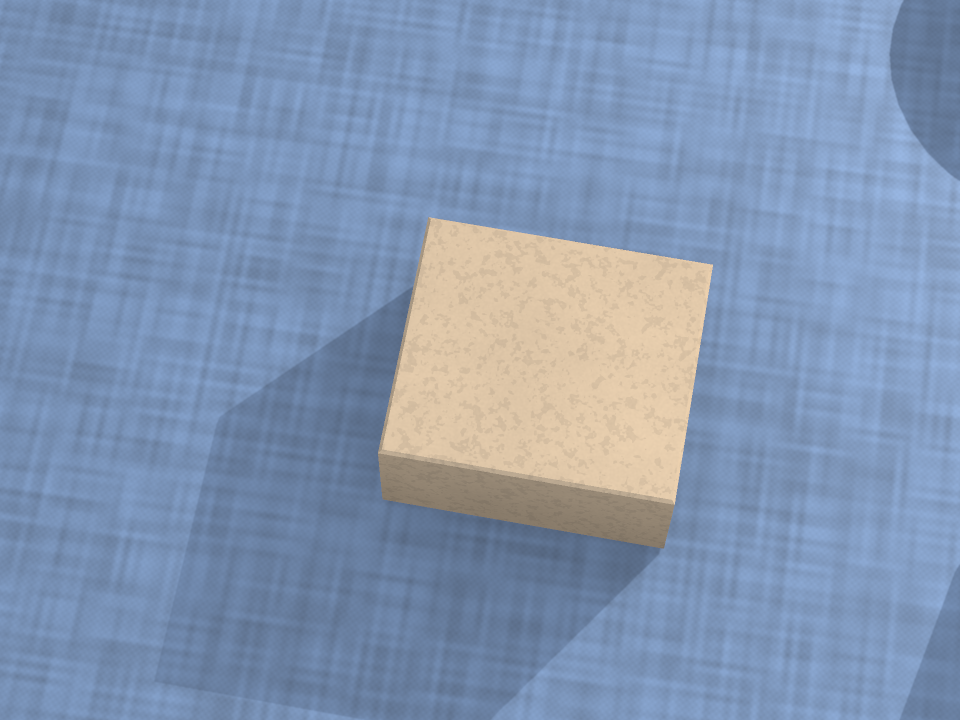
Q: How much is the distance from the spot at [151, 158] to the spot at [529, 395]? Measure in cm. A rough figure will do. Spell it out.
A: Thirteen centimetres
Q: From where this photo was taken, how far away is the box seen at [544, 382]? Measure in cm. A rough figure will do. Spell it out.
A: Fifty-five centimetres
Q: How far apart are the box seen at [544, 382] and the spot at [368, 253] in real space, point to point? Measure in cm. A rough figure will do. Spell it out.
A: Seven centimetres
